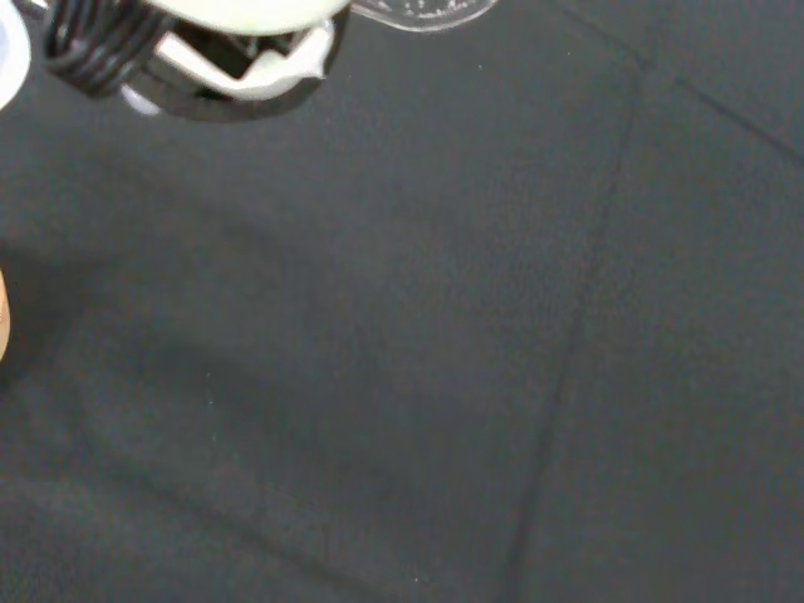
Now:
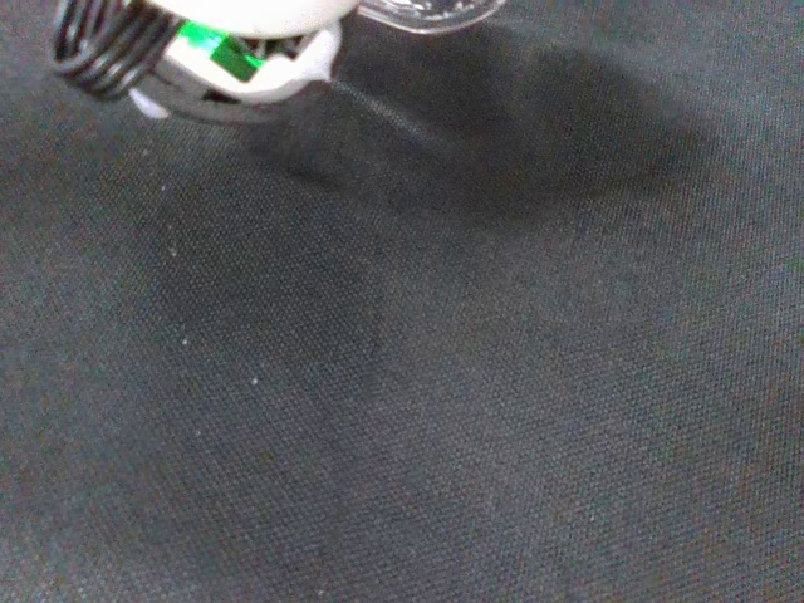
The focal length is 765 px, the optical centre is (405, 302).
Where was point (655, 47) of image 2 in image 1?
[400, 327]
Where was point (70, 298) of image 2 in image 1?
[172, 416]
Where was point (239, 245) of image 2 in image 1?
[231, 401]
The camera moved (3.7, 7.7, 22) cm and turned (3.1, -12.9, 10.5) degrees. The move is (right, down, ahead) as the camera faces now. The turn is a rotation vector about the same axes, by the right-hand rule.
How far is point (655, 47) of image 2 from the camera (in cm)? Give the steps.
Match in image 1: (400, 327)
Lens distortion: small
Corrected for the turn = (400, 327) rotated by (-3.1, 12.9, -10.5) degrees = (583, 354)
Parallax in y = 354 - 47 = 307 px
Pixels from centre = 354 - 302 = 52 px
Depth = (focal length · move down - pixels from centre · move ahead) / parallax = (765 · 7.7 - 52 · 22) / 307 = (5890.5 - 1144) / 307 = 4746.5 / 307 = 15.5 cm
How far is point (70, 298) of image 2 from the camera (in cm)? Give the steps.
Match in image 1: (172, 416)
Lens distortion: small
Corrected for the turn = (172, 416) rotated by (-3.1, 12.9, -10.5) degrees = (376, 478)
Parallax in x = 376 - 70 = 306 px
Pixels from centre = 376 - 405 = -29 px
Depth = (focal length · move right - pixels from centre · move ahead) / parallax = (765 · 3.7 - (-29) · 22) / 306 = (2830.5 - (-638)) / 306 = 3468.5 / 306 = 11.3 cm
